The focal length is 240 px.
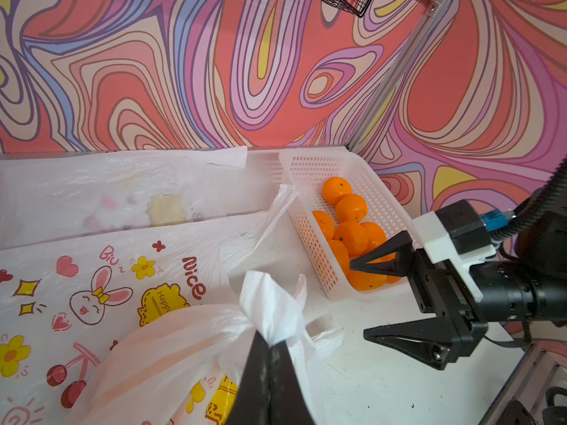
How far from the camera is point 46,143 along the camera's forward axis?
44.3cm

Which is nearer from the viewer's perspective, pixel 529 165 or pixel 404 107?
pixel 529 165

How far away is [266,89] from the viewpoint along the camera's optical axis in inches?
24.56

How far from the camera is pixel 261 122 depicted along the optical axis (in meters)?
0.691

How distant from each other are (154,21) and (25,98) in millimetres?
261

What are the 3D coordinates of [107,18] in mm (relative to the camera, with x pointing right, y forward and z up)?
(-297, 372, 305)

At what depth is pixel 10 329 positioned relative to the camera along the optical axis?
0.894 ft

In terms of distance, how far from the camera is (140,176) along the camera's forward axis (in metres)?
0.456

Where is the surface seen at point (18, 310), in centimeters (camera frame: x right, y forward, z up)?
(-34.4, 28.5, -11.9)

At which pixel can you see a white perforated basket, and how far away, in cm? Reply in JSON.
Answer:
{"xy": [314, 173], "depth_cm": 63.7}

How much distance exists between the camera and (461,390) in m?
0.467

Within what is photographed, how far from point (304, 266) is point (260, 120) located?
41.5cm

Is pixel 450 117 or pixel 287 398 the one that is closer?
pixel 287 398

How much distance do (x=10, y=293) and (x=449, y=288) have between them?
530 millimetres

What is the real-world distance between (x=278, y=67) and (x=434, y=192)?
568mm

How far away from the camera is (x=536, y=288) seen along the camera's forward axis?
0.242 meters

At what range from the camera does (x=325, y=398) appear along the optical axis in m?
0.369

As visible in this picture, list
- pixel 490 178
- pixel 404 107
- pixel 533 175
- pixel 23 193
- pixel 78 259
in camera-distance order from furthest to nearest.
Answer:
pixel 404 107 → pixel 490 178 → pixel 533 175 → pixel 23 193 → pixel 78 259
